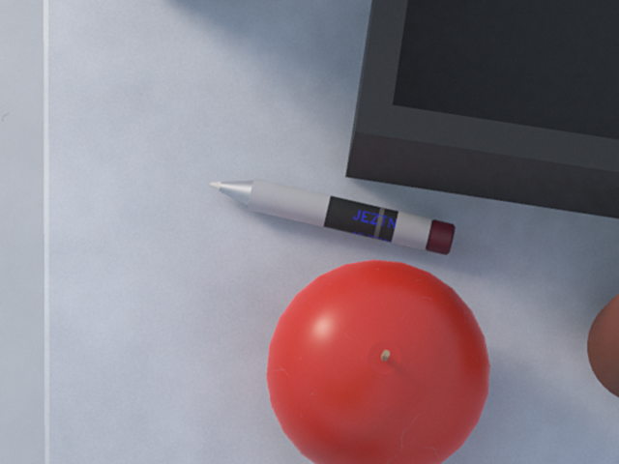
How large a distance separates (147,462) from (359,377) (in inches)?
4.31

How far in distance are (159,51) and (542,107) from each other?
15.3 centimetres

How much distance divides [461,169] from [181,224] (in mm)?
114

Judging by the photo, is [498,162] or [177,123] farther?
[177,123]

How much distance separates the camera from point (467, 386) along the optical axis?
30.38 inches

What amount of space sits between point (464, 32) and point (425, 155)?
0.085 meters

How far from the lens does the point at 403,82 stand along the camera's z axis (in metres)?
0.855

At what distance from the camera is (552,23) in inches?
33.90

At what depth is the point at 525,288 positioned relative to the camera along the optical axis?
843 mm

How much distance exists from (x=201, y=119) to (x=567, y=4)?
0.152m

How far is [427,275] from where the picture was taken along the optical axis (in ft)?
2.582

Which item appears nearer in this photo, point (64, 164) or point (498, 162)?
point (498, 162)

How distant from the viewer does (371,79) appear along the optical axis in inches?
30.71

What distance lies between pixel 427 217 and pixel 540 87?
0.225ft

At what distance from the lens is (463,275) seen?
84.4cm

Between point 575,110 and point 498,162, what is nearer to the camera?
point 498,162

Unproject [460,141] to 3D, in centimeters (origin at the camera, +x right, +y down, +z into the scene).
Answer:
(5.4, -3.2, 77.7)

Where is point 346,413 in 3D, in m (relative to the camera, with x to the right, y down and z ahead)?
(0.013, 0.064, 0.761)

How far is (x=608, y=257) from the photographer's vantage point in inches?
33.33

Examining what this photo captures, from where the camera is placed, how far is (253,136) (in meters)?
0.852

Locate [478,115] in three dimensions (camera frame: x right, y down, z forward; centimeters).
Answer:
(6.6, -4.6, 85.3)
